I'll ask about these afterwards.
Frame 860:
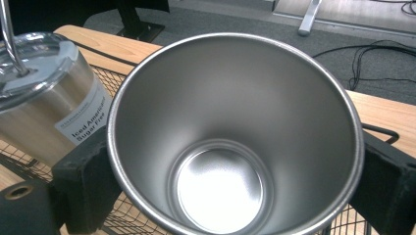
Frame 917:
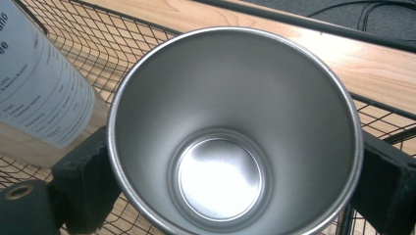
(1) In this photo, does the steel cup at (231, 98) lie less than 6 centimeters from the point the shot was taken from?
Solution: No
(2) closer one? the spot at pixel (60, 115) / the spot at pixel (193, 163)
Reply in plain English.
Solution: Between the spot at pixel (60, 115) and the spot at pixel (193, 163), the one that comes first in depth is the spot at pixel (193, 163).
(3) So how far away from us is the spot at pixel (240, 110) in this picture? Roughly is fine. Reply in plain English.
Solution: The distance between the camera and the spot at pixel (240, 110) comes out to 11 centimeters.
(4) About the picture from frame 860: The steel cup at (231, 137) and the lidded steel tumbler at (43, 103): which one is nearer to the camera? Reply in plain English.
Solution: Comparing the steel cup at (231, 137) and the lidded steel tumbler at (43, 103), the smaller distance from the camera belongs to the steel cup.
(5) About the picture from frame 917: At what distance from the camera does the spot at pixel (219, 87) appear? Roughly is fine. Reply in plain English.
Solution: The camera is separated from the spot at pixel (219, 87) by 10 centimeters.
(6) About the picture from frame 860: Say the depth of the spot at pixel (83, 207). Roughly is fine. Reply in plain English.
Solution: From where the picture was taken, the spot at pixel (83, 207) is about 6 centimeters away.
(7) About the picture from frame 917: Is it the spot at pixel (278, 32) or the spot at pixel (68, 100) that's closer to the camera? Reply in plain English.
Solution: Checking the spot at pixel (278, 32) against the spot at pixel (68, 100), the one with less depth is the spot at pixel (68, 100).
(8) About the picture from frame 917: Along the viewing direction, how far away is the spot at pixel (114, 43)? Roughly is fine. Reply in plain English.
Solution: The scene depth at the spot at pixel (114, 43) is 25 centimeters.
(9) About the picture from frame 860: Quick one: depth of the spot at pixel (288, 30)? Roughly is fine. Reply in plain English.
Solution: The camera is separated from the spot at pixel (288, 30) by 143 centimeters.
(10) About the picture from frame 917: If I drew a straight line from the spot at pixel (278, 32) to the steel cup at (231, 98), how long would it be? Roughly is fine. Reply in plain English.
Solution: The vector from the spot at pixel (278, 32) to the steel cup at (231, 98) has a length of 19 centimeters.
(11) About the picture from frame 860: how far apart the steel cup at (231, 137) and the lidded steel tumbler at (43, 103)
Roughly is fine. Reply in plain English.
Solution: The vector from the steel cup at (231, 137) to the lidded steel tumbler at (43, 103) has a length of 13 centimeters.
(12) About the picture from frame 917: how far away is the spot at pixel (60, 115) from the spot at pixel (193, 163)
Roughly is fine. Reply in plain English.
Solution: The distance of the spot at pixel (193, 163) from the spot at pixel (60, 115) is about 10 centimeters.
